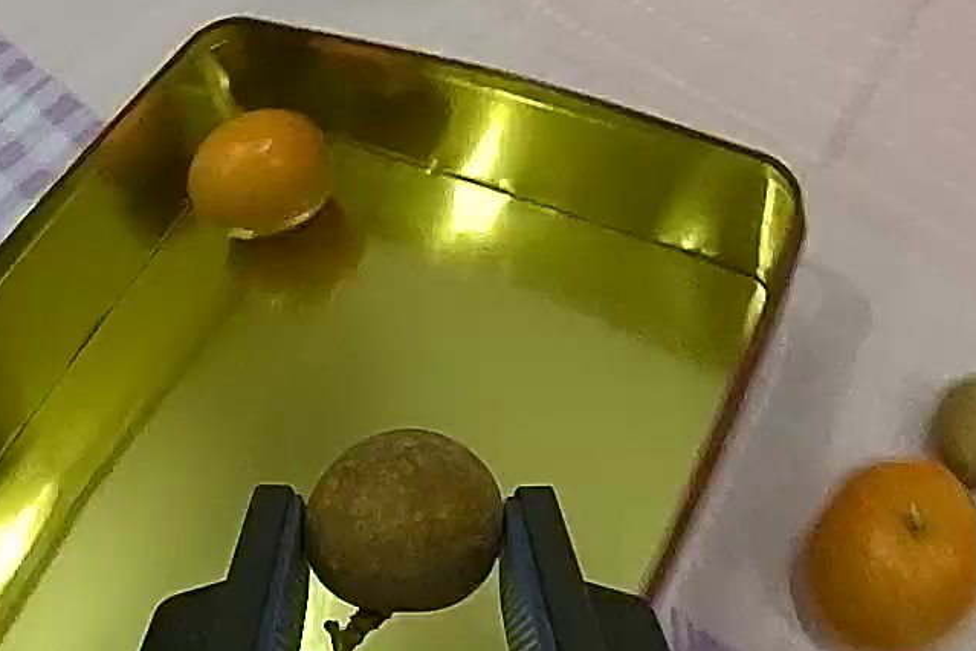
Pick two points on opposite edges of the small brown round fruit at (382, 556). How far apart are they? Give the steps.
Actual span ≈ 2.1 cm
Endpoints: (313, 487), (437, 610)
Span in pixels = √((437 - 313)² + (610 - 487)²) = 175 px
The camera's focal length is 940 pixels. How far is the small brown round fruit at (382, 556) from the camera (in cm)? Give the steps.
Distance from the camera = focal length · actual span / span in pixels = 940 · 2.1 / 175 = 11.3 cm
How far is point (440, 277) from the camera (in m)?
0.254
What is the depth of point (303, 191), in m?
0.255
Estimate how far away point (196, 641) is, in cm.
8.6
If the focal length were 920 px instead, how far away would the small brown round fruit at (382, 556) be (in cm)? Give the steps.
Distance from the camera = focal length · actual span / span in pixels = 920 · 2.1 / 175 = 11.0 cm
